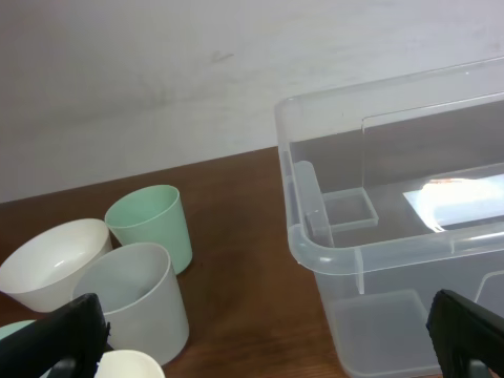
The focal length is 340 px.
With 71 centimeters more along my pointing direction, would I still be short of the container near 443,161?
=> nope
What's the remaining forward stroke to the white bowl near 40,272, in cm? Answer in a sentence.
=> The approach-axis offset between the TCP and the white bowl near 40,272 is 24.2 centimeters.
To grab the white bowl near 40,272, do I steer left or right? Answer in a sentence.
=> The side of the gripper that the white bowl near 40,272 is on is the left.
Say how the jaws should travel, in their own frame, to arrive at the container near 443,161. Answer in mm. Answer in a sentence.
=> The TCP reaches the container near 443,161 after a tool-frame translation of 213 millimeters to the right, 81 millimeters down and 322 millimeters forward.
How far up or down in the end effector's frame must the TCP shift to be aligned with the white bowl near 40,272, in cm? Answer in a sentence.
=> The TCP, moving up or down in the tool frame to center on the white bowl near 40,272, needs to go 19.0 centimeters down.
